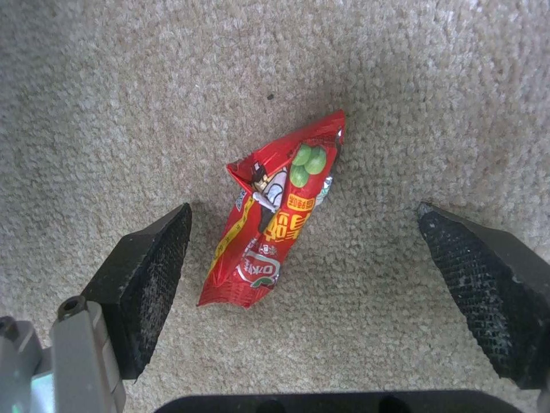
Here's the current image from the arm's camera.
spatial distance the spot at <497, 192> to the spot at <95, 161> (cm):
18.2
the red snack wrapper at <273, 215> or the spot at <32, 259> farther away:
spot at <32, 259>
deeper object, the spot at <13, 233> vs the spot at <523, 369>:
spot at <13, 233>
